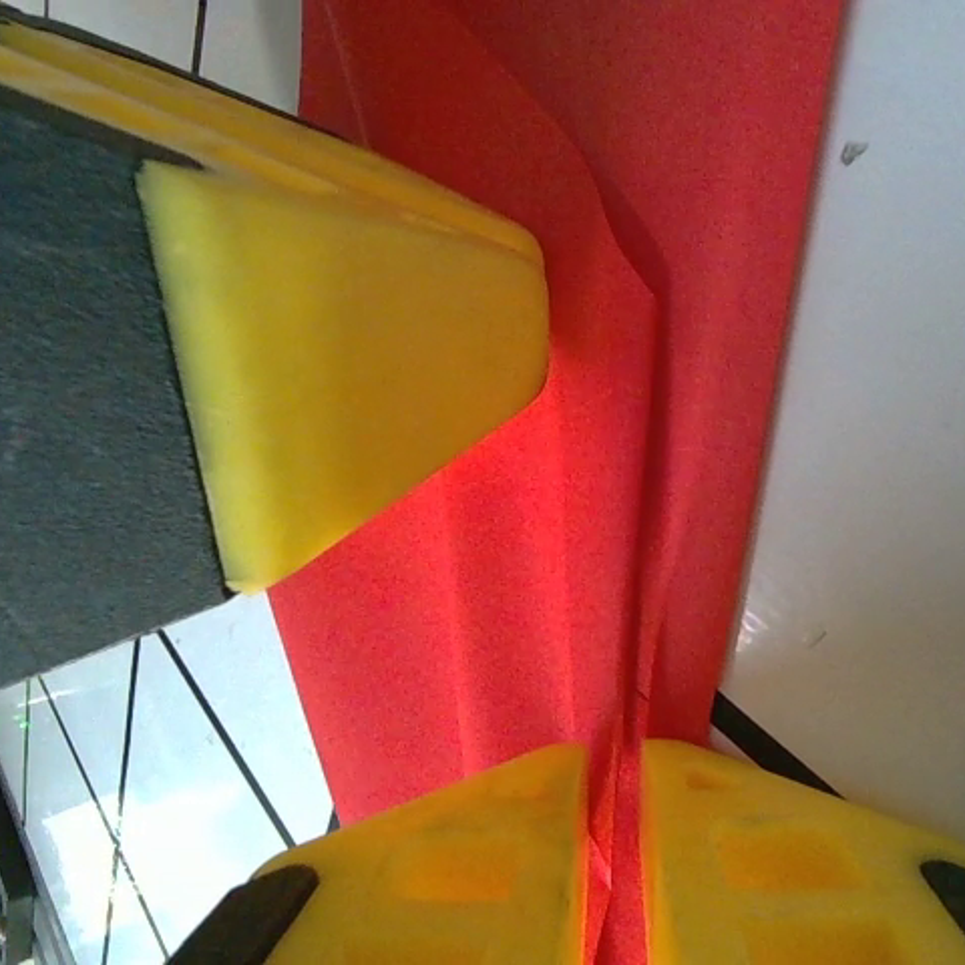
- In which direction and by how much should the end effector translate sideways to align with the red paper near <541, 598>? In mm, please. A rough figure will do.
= 9 to the left
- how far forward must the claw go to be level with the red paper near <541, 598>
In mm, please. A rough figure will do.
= 18
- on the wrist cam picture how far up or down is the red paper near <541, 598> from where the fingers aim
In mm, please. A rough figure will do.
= 14 up
